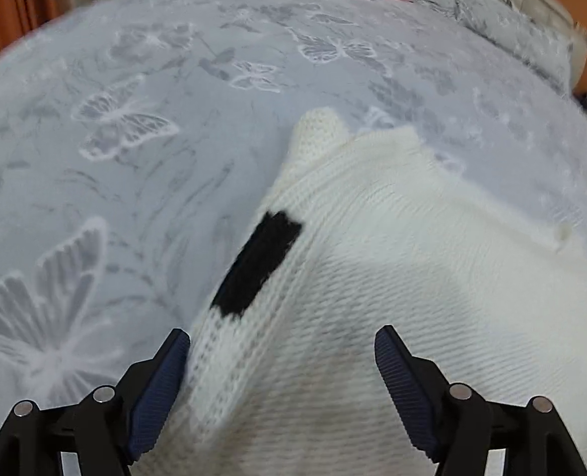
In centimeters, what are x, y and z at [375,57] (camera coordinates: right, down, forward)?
(12.3, -26.6, 38.9)

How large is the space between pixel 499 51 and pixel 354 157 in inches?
49.16

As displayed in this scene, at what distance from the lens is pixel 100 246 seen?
157 millimetres

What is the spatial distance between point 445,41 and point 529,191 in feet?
1.855

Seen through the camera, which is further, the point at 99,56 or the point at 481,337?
the point at 99,56

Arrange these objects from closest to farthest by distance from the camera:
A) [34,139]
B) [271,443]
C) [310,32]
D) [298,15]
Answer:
[271,443], [34,139], [310,32], [298,15]

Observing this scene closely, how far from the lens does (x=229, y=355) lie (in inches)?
4.06

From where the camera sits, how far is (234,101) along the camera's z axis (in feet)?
0.829

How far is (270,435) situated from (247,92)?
0.269m

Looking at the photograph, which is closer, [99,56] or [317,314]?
[317,314]

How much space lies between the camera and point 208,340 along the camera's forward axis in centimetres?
10.4

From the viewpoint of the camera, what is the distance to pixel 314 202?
150mm

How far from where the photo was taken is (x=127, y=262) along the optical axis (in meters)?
0.156

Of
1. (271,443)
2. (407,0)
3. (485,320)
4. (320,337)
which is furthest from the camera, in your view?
(407,0)

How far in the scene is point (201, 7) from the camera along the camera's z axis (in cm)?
41.1

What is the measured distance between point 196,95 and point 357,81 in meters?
0.187

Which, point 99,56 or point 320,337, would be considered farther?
point 99,56

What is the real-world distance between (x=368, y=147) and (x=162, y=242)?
0.140 m

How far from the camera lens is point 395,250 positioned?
159 mm

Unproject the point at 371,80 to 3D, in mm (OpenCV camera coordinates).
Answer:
(97, -194, 337)

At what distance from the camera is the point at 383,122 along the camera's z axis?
0.283m

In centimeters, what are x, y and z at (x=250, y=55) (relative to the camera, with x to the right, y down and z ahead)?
(-4.7, -21.2, 31.2)

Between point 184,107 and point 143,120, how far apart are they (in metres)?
0.038
